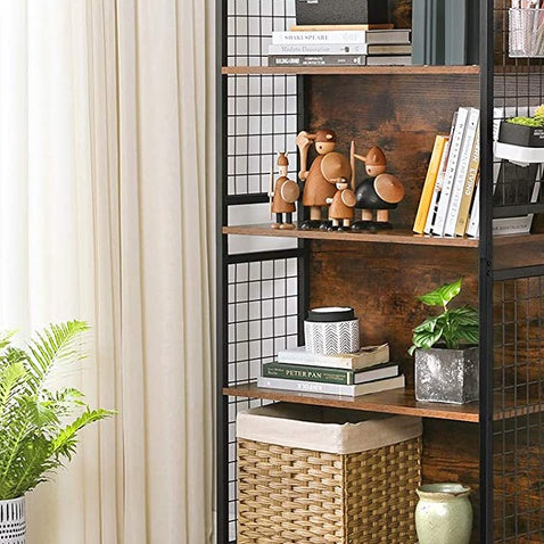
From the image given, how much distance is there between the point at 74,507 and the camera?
426 centimetres

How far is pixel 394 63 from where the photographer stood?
168 inches

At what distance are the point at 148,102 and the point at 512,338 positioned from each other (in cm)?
110

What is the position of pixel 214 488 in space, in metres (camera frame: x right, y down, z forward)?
(-0.15, 0.58, 4.63)

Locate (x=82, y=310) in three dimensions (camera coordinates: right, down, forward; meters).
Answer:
(-0.47, 0.09, 4.26)

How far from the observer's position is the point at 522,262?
3.90 meters

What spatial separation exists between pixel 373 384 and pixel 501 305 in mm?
370

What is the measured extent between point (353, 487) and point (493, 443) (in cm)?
36

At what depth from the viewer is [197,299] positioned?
14.7 ft

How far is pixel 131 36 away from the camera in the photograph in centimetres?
433

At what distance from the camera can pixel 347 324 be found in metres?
4.17

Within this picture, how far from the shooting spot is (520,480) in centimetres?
404

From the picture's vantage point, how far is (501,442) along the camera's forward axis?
157 inches

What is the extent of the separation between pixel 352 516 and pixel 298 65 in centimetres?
108

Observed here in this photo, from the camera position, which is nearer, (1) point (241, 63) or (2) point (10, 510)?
(2) point (10, 510)

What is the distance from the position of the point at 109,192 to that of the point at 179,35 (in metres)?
0.46

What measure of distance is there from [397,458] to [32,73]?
1303 mm

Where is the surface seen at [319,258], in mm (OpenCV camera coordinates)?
(124, -34, 4507)

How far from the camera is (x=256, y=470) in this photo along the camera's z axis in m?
4.22
